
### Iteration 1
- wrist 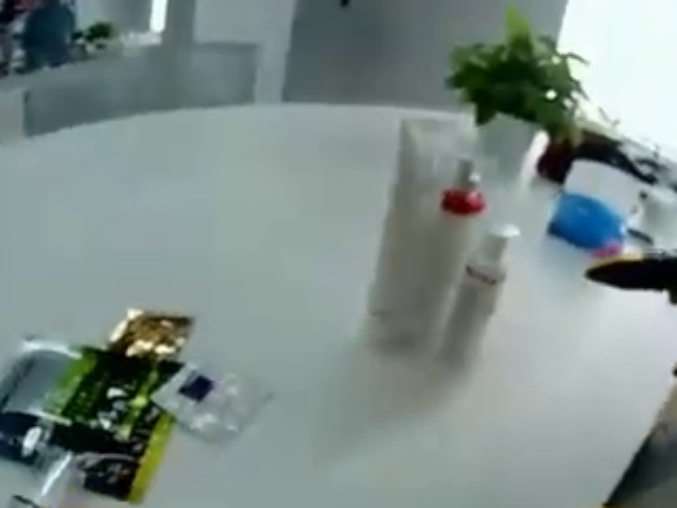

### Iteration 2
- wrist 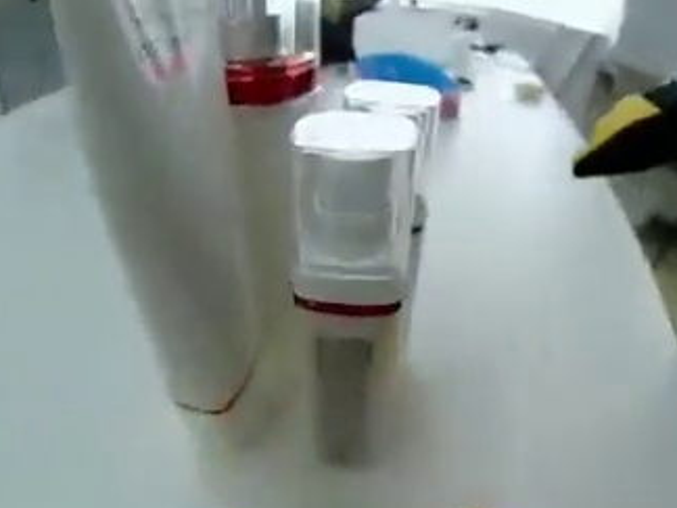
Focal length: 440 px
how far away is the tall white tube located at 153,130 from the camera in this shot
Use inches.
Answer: About 3.3 in.
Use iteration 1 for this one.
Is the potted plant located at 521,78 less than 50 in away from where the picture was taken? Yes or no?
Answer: Yes.
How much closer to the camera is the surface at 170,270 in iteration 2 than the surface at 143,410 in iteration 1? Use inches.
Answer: 6.4 in.
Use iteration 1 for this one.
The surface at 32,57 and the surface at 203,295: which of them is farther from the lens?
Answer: The surface at 32,57.
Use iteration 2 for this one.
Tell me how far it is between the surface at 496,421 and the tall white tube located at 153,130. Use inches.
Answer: About 6.7 in.
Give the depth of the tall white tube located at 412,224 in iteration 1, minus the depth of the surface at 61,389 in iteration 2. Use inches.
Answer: 5.0 in.
